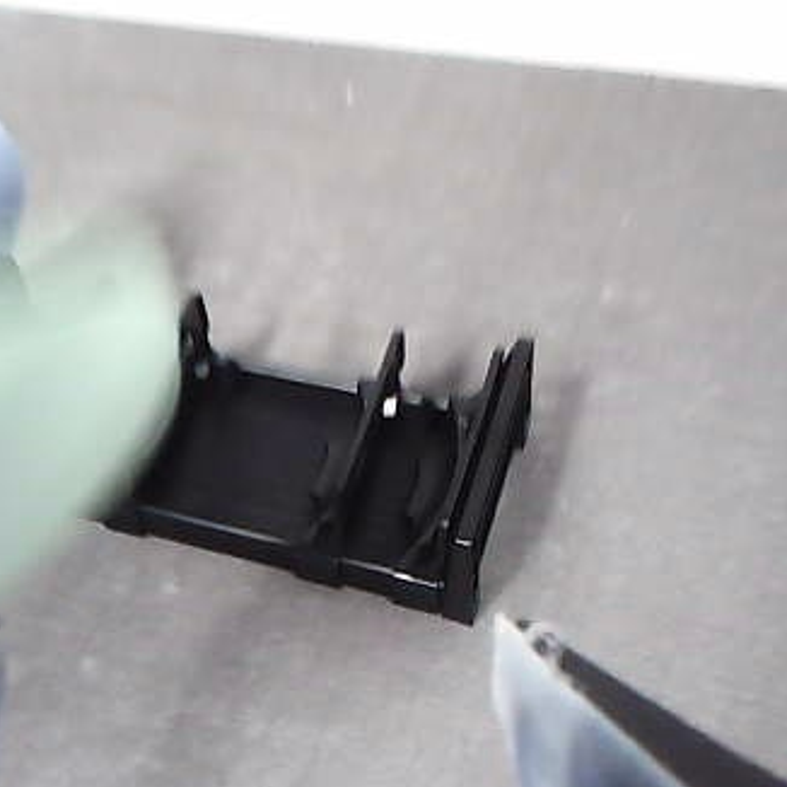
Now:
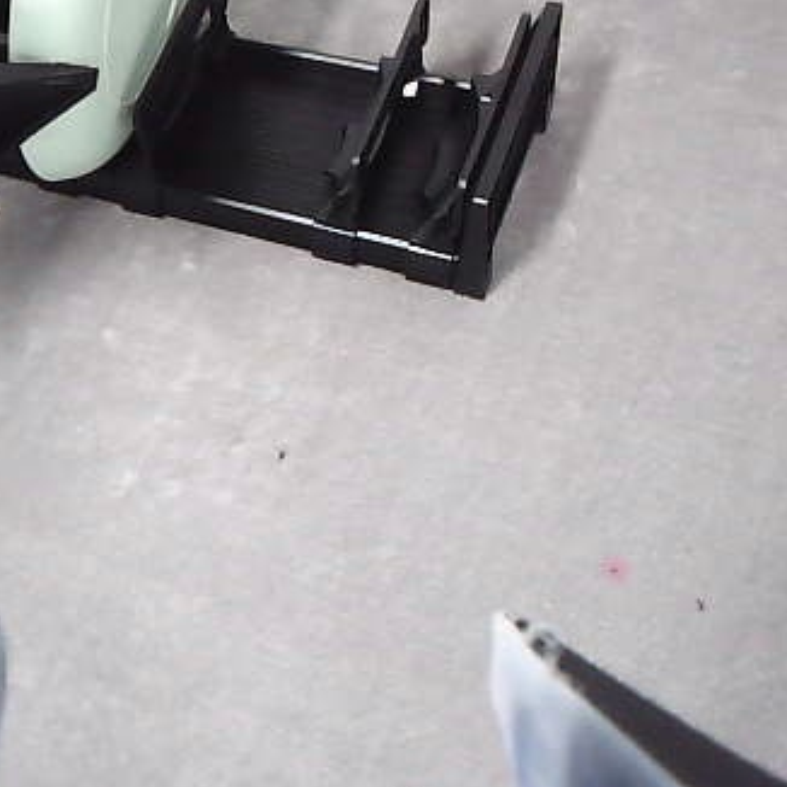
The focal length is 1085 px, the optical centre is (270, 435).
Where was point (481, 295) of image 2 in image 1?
[469, 621]
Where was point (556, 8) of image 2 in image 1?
[527, 342]
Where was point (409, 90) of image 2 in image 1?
[388, 409]
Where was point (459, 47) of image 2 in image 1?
[436, 364]
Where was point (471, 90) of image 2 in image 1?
[449, 412]
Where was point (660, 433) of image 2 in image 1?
hidden
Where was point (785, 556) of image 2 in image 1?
out of view
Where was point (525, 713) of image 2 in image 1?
on the gripper
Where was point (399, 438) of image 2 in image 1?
[391, 782]
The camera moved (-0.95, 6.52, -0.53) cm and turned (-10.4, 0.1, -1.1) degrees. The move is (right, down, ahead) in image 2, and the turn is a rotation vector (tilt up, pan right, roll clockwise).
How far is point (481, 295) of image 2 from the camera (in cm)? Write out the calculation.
In image 1: (469, 621)
Lens distortion: small
Corrected for the turn = (469, 621) rotated by (10.4, -0.1, 1.1) degrees = (462, 426)
Disparity in y = 426 - 295 = 131 px
Pixels from centre = 426 - 435 = -9 px
Depth = (focal length * move down - pixels from centre * move ahead) / disparity = (1085 * 6.52 - (-9) * (-0.53)) / 131 = (7074.2 - 4.77) / 131 = 7069.43 / 131 = 54.0 cm
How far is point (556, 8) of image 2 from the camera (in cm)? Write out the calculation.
In image 1: (527, 342)
Lens distortion: small
Corrected for the turn = (527, 342) rotated by (10.4, -0.1, 1.1) degrees = (537, 143)
Disparity in y = 143 - 8 = 135 px
Pixels from centre = 143 - 435 = -292 px
Depth = (focal length * move down - pixels from centre * move ahead) / disparity = (1085 * 6.52 - (-292) * (-0.53)) / 135 = (7074.2 - 154.76) / 135 = 6919.44 / 135 = 51.3 cm
